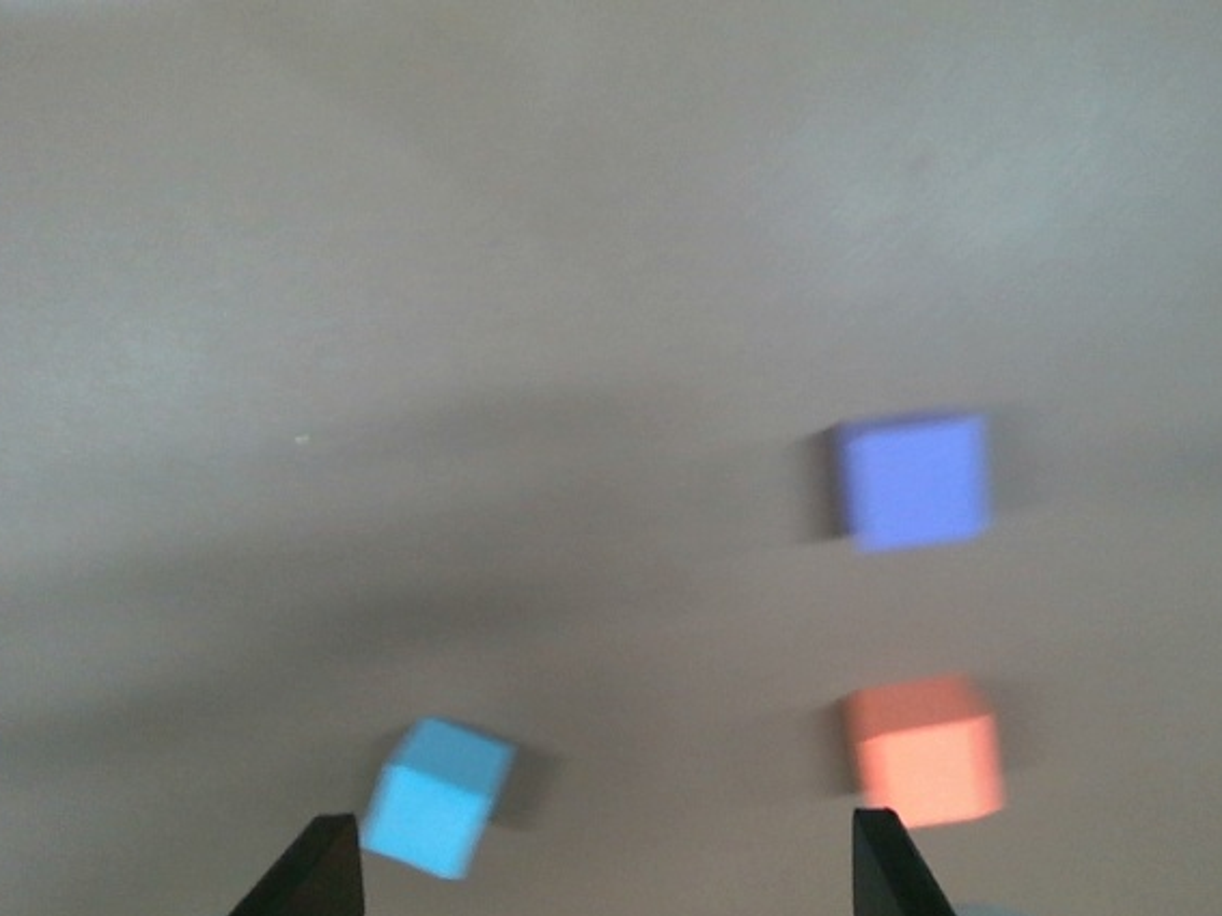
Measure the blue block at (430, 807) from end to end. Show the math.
True size ≈ 8.7 cm
Opposite edges: (409, 864), (463, 725)
Apparent size = √((463 − 409)² + (864 − 725)²) = 149 px
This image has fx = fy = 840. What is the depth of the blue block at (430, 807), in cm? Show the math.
Distance from the camera = focal length × true size / apparent size = 840 × 8.7 / 149 = 49.0 cm
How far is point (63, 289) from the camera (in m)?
0.479
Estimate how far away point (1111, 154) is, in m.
0.431
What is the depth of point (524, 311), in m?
0.470
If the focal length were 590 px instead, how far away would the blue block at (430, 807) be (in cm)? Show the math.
Distance from the camera = focal length × true size / apparent size = 590 × 8.7 / 149 = 34.4 cm
